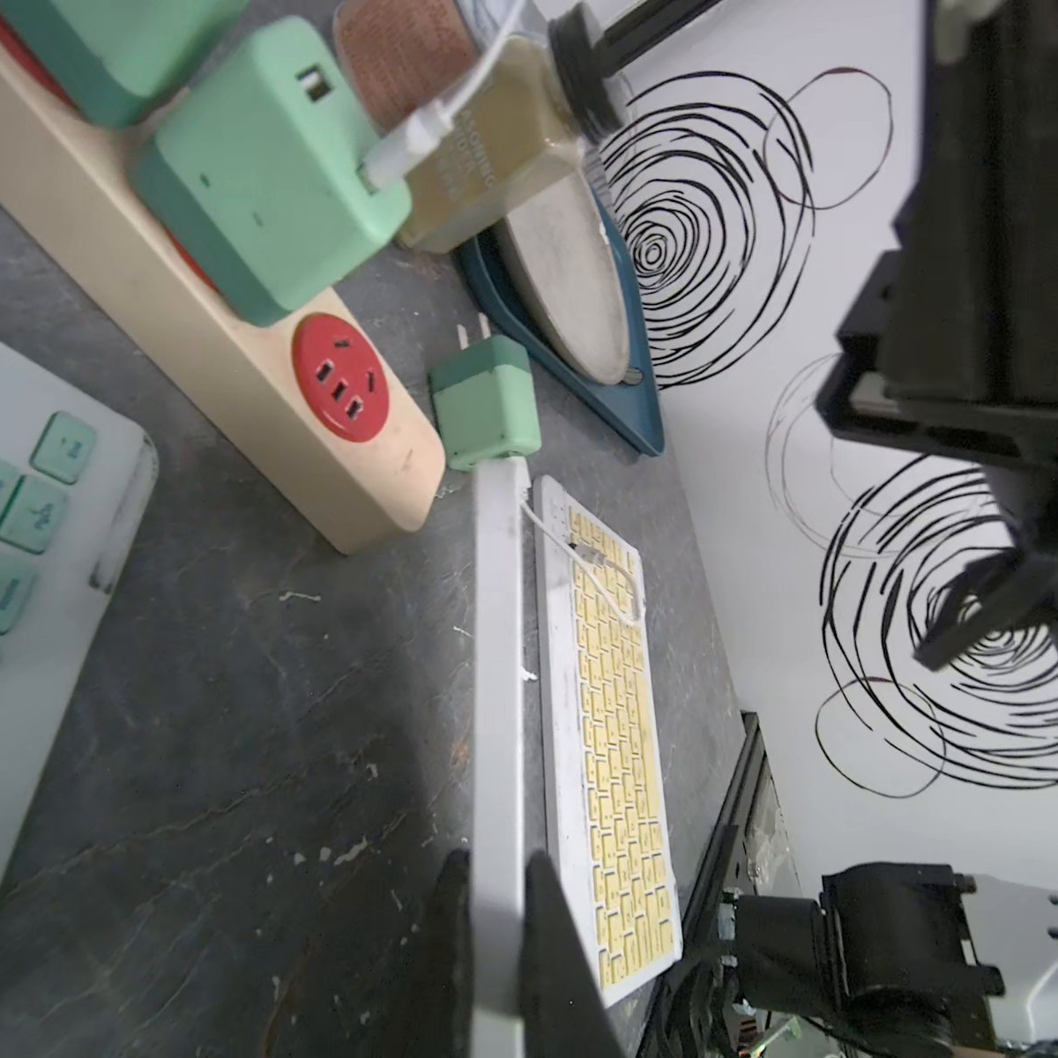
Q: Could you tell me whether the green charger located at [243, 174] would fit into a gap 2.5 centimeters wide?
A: no
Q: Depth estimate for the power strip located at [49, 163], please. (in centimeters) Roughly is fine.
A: roughly 13 centimeters
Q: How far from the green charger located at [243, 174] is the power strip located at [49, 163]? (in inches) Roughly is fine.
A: roughly 2 inches
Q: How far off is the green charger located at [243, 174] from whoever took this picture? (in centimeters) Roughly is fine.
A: roughly 12 centimeters
